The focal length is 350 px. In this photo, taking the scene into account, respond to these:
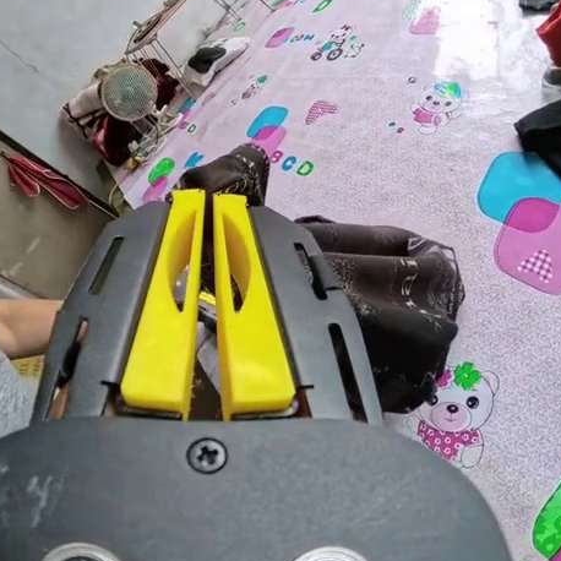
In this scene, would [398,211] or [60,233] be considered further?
[60,233]

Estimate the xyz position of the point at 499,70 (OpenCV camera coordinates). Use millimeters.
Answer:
(639, -512, 756)

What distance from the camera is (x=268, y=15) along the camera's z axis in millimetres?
1894

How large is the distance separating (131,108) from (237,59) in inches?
30.14

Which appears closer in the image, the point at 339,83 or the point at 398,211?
the point at 398,211

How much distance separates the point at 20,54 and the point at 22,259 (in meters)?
1.832

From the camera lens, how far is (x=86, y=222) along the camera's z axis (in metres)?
2.780

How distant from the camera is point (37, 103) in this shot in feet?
6.656

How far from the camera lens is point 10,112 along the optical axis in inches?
76.17

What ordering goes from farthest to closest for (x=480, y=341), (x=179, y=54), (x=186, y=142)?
1. (x=179, y=54)
2. (x=186, y=142)
3. (x=480, y=341)

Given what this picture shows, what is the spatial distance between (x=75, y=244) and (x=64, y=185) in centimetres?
61.9

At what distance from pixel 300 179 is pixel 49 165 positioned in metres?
2.463

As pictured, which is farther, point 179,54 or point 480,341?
point 179,54

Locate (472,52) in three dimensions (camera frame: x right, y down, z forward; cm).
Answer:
(62.3, -62.4, 83.1)

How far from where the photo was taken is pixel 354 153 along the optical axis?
96.1cm

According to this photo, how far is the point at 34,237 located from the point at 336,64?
2840 mm

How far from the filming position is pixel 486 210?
2.209 ft

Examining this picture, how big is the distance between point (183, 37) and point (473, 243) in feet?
9.475

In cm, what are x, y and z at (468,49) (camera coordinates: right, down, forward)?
(61.9, -63.9, 84.0)

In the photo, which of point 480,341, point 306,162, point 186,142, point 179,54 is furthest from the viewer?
point 179,54

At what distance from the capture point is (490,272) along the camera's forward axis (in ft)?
2.060

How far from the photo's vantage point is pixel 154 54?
2224 millimetres

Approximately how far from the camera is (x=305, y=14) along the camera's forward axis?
157.3 cm
